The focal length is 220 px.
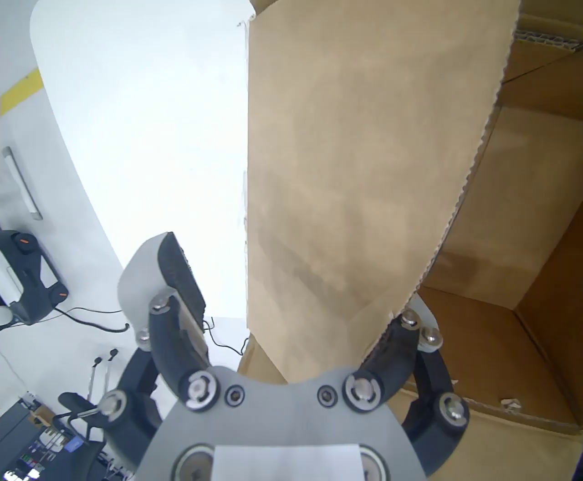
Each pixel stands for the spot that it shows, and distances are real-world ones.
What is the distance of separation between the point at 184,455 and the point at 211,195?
0.32 m

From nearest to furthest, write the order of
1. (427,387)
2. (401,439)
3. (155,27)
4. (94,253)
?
(401,439)
(427,387)
(155,27)
(94,253)

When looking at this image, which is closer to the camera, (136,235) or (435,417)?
(435,417)

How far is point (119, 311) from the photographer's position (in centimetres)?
154.3

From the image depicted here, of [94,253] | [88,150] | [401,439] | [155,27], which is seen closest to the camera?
[401,439]

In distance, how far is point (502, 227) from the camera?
0.845 feet

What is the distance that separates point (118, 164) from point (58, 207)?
140.5cm

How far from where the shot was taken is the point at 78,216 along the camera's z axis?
4.017 ft

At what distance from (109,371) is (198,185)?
2570mm

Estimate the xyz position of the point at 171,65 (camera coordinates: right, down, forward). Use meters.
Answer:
(-0.146, -0.229, 0.266)

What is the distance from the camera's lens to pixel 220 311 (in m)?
0.44

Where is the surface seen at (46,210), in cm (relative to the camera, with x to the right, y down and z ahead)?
(-148.9, -20.0, 126.0)

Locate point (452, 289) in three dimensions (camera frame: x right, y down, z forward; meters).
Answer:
(0.260, 0.074, 0.322)

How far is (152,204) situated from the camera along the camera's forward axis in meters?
0.37

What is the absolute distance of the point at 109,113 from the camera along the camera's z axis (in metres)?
0.31

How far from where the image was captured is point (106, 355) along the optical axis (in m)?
1.88

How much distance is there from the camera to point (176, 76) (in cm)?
27.1

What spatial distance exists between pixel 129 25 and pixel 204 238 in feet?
1.01

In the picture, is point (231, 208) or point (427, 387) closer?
point (427, 387)

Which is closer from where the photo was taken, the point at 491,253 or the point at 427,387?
the point at 427,387

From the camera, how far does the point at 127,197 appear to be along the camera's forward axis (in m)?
0.37

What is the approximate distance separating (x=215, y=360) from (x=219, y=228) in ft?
4.91

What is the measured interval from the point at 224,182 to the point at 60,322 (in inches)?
98.21
